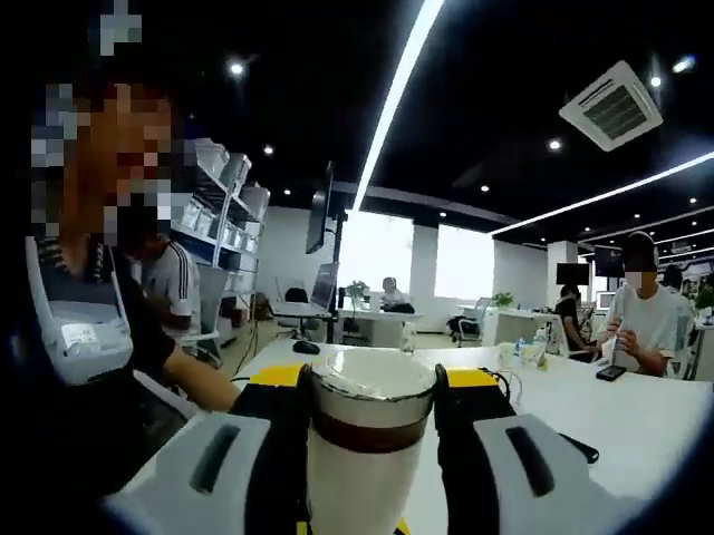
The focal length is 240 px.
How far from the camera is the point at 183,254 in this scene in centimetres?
78.4

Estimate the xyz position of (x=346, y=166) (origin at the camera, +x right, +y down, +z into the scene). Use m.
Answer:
(-0.352, -1.491, 3.534)

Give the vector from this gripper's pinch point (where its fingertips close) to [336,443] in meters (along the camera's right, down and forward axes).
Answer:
(-0.025, 0.025, -0.048)

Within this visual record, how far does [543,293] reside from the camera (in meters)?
4.602

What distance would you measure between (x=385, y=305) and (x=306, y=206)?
10.248 feet

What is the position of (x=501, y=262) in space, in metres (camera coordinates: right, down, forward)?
(3.035, 0.054, 4.776)

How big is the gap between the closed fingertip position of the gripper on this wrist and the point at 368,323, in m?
3.027

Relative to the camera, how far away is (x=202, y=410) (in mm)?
274

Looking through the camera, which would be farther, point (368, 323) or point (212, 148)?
point (368, 323)

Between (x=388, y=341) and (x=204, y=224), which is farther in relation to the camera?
(x=388, y=341)

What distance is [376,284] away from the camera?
15.201 ft

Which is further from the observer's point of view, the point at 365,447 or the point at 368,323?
the point at 368,323

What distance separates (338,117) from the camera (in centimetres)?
244.3

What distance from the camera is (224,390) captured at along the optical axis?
1.000 ft

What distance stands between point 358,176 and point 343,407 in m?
4.004

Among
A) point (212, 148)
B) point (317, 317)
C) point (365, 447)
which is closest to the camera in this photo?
point (365, 447)

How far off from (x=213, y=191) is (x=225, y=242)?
624 millimetres

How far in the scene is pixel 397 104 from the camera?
187.9cm

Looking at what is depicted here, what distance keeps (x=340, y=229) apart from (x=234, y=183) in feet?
5.639

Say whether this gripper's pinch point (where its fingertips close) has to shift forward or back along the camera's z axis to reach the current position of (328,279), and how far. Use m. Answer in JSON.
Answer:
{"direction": "forward", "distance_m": 0.996}

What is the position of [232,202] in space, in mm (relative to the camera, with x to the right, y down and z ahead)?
(-1551, -661, 2309)

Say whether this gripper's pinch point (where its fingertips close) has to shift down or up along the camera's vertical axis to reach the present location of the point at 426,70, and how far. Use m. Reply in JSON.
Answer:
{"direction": "up", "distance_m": 1.823}

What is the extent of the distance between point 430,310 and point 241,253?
361.4 cm

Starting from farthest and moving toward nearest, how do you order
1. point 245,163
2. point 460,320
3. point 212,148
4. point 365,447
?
point 460,320
point 245,163
point 212,148
point 365,447

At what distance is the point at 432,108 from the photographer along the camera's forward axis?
213.0 centimetres

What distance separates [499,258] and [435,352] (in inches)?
186.20

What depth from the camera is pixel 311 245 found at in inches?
44.11
